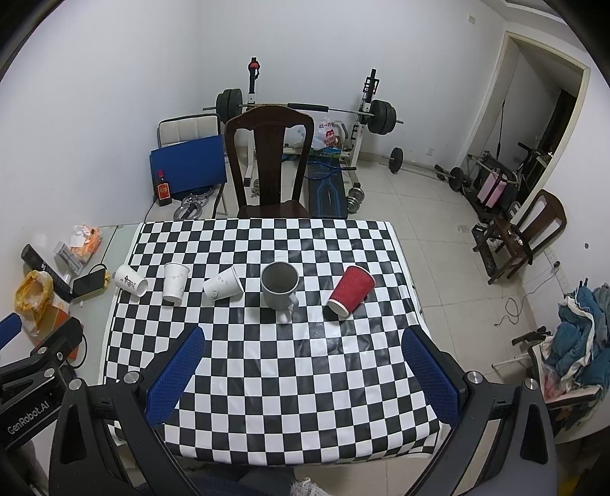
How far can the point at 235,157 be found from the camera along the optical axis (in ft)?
3.409

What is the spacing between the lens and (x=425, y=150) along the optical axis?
2335mm

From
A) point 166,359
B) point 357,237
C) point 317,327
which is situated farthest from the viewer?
point 357,237

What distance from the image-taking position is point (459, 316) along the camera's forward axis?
4.617 feet

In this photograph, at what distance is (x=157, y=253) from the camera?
64.3 centimetres

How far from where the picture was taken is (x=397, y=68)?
5.100 ft

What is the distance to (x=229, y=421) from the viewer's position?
40.8 cm

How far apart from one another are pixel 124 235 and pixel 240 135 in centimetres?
193.8

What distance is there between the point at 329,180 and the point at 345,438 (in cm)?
181.6

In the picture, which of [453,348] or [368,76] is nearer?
[453,348]

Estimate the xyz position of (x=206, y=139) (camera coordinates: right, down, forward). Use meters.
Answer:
(-0.546, -0.679, 1.124)

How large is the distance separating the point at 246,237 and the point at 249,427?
1.738 ft

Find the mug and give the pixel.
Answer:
[280, 286]

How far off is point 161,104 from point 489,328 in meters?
2.782

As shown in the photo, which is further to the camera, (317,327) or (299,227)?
(299,227)

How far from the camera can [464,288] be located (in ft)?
5.113

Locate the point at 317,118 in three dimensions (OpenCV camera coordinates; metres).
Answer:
(0.126, -1.302, 1.904)

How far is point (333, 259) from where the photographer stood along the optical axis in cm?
69.2
